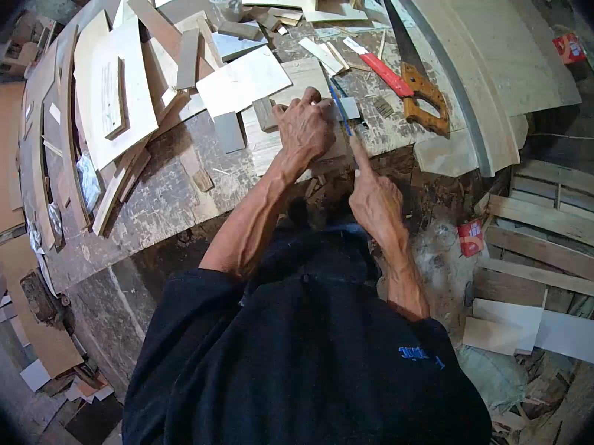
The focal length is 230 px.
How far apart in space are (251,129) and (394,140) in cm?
28.6

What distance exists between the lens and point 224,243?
286mm

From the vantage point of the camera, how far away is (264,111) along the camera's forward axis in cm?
37.1

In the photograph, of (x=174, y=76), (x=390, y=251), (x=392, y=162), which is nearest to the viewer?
(x=390, y=251)

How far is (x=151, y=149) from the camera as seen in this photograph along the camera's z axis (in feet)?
1.35

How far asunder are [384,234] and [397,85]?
0.31 meters

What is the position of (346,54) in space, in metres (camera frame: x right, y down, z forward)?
(0.103, -0.357, 0.379)

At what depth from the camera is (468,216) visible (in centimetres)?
130.2

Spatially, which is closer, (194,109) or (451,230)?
(194,109)

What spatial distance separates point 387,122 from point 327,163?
0.16m

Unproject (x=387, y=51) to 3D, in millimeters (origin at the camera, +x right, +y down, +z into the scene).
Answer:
(204, -386, 375)

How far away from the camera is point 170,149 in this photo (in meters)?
0.41

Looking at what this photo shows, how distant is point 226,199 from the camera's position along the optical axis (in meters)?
0.44

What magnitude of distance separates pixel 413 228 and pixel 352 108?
3.907 feet

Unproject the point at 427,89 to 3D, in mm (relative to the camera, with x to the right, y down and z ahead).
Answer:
(279, -286, 368)

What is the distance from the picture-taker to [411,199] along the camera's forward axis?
4.330ft

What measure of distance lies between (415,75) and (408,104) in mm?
82

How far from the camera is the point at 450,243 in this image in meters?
1.35

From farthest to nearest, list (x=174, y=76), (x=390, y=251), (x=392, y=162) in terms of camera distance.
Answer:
(x=392, y=162)
(x=174, y=76)
(x=390, y=251)

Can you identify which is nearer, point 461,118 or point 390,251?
point 390,251

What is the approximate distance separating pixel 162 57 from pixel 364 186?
54.6 centimetres

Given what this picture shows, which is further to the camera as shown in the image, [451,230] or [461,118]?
[451,230]

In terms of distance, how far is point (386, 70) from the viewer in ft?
1.20
